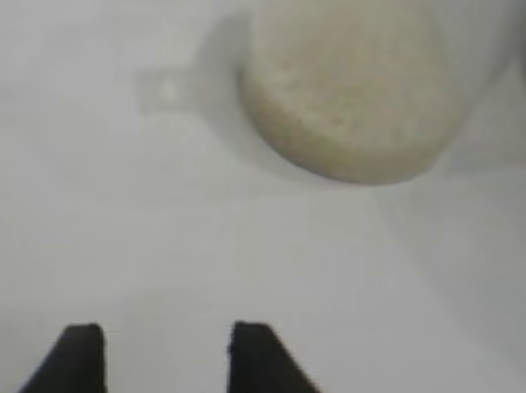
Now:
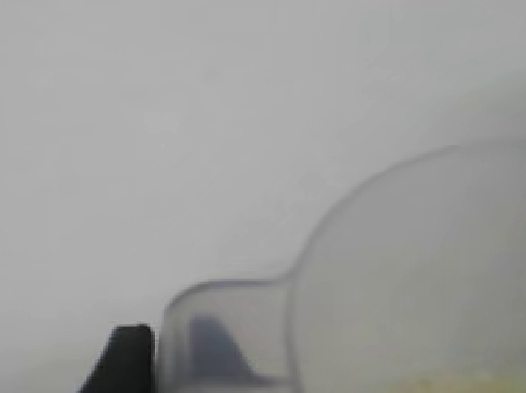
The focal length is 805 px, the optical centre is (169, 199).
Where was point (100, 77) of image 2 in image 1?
out of view
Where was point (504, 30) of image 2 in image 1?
out of view
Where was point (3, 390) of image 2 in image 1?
out of view
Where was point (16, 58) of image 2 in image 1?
out of view
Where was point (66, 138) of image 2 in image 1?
out of view
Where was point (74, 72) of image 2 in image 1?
out of view
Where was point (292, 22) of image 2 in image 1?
out of view
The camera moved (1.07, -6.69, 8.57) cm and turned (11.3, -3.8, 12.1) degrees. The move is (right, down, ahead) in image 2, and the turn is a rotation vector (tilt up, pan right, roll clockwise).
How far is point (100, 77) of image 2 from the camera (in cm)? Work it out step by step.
Match in image 1: out of view, so can't triangulate
Estimated depth ≈ 28.1 cm
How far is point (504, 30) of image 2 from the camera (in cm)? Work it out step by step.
Match in image 1: out of view, so can't triangulate
Estimated depth ≈ 28.1 cm
